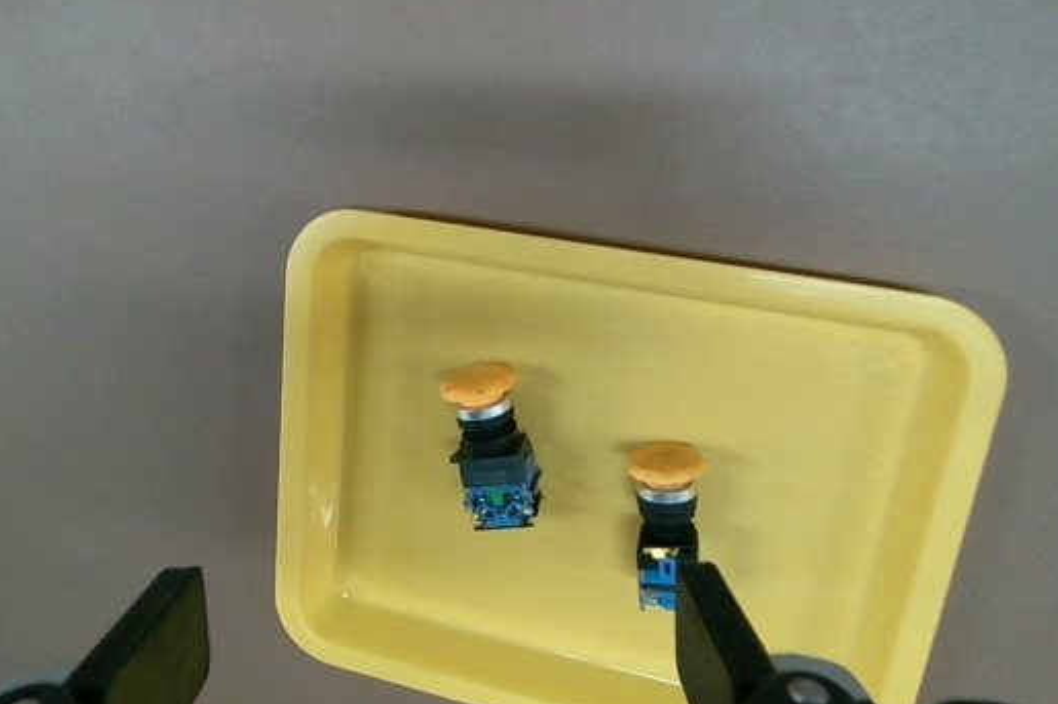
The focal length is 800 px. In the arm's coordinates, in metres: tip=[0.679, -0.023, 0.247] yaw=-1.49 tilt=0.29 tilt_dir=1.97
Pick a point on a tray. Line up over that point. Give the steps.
Tray: at (839, 403)
Going straight down, the gripper lands at: (604, 308)
Gap right in the picture: about 0.112 m
Gap up in the picture: about -0.040 m
Picture right, in the arm's axes = (cos(yaw), sin(yaw)) = (cos(-1.49), sin(-1.49)) = (0.081, -0.997)
Picture up, in the arm's axes = (-sin(yaw), cos(yaw)) = (0.997, 0.081)
Move = gap right * picture right + gap up * picture up = 0.112 * (0.081, -0.997) + (-0.040) * (0.997, 0.081) = (-0.031, -0.115) m
New position = tip + move = (0.679, -0.023) + (-0.031, -0.115) = (0.648, -0.138) m
Distance to move = sqrt((-0.031)^2 + (-0.115)^2) = 0.119 m
Lined up to begin with (within 0.02 m)? 0.119 >= 0.02, so no
